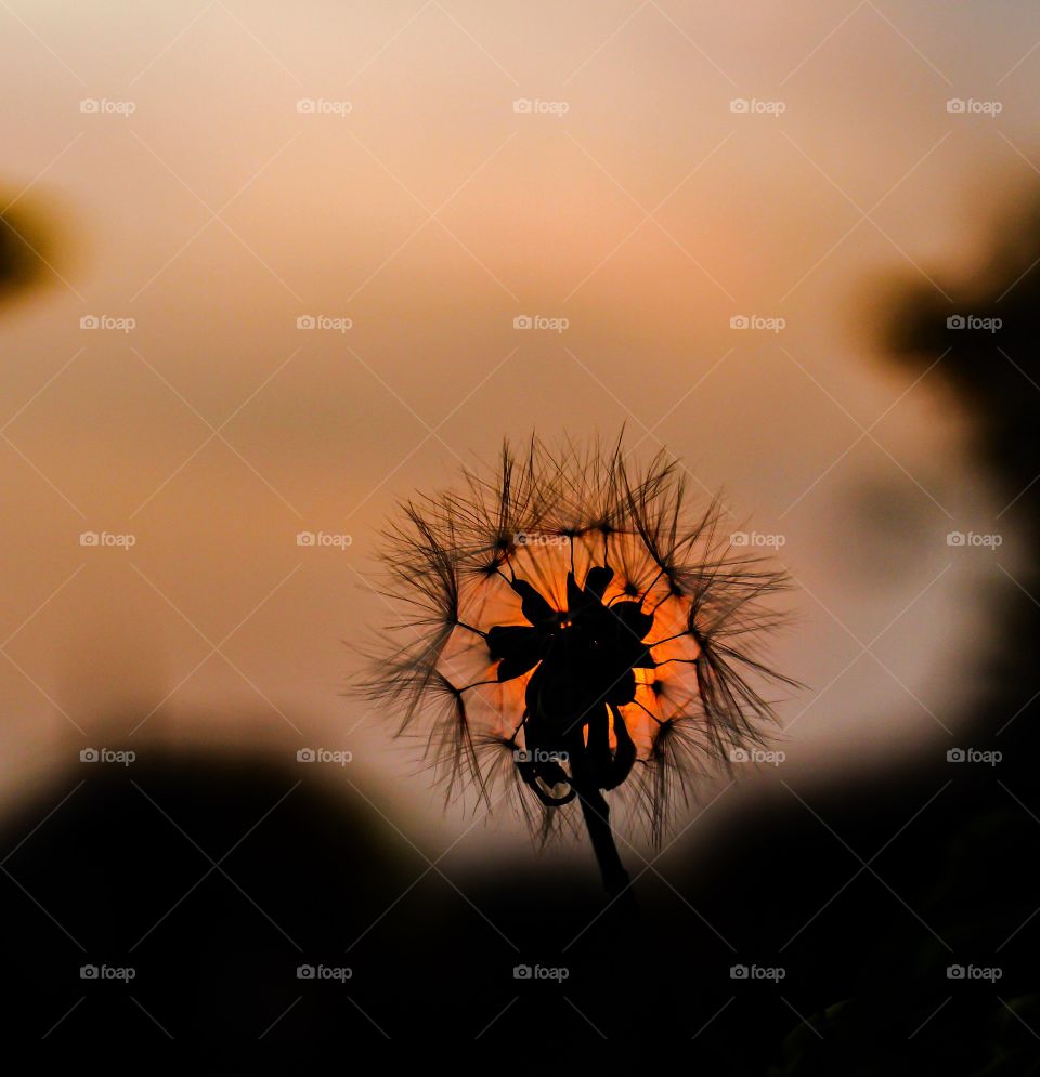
Q1. How far is the dandelion seed at column 574, row 638 away from the dandelion stem at column 603, row 841?
A1. 2.2 cm.

Q2. Can I get the width of the dandelion seed at column 574, row 638?
A2. 4.2 cm.

Q3. How far off is the dandelion seed at column 574, row 638 from whoever took this picture?
A3. 14.5 cm.

